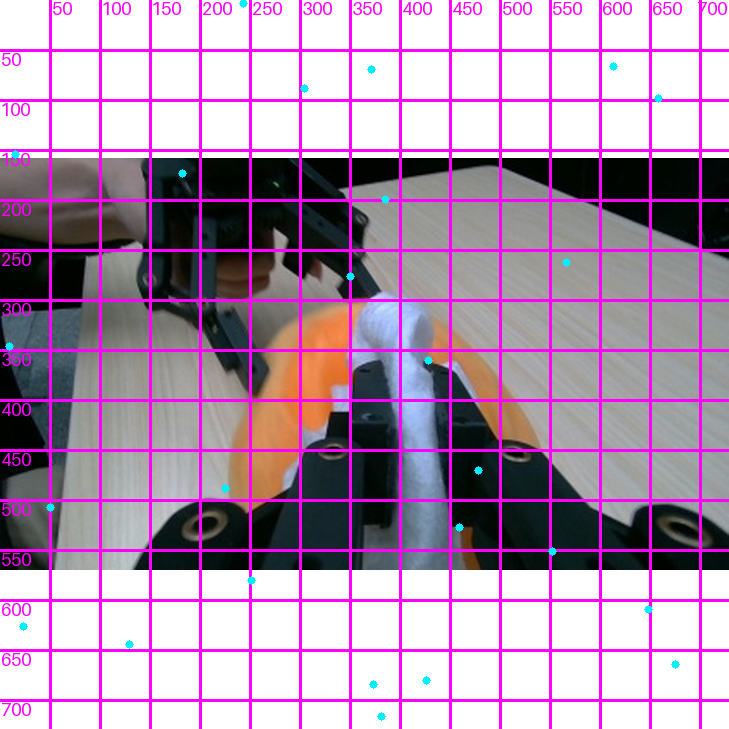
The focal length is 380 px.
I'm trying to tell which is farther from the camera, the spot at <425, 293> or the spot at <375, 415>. Checking the spot at <425, 293> against the spot at <375, 415>, the farther from the camera turns out to be the spot at <425, 293>.
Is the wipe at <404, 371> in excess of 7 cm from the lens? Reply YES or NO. YES.
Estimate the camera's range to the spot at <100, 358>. The depth of the spot at <100, 358> is 27.7 cm.
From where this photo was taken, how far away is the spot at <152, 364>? Along the camera's viewing axis, the spot at <152, 364> is 27.2 cm out.
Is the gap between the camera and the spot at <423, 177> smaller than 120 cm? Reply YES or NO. YES.
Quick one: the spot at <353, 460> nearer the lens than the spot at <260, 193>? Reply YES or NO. YES.
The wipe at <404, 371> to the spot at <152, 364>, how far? The actual distance between the wipe at <404, 371> and the spot at <152, 364> is close to 24.3 cm.
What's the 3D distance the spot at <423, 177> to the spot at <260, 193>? The spot at <423, 177> and the spot at <260, 193> are 46.5 cm apart.
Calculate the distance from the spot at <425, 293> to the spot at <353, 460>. The distance separating the spot at <425, 293> and the spot at <353, 460> is roughly 29.4 cm.
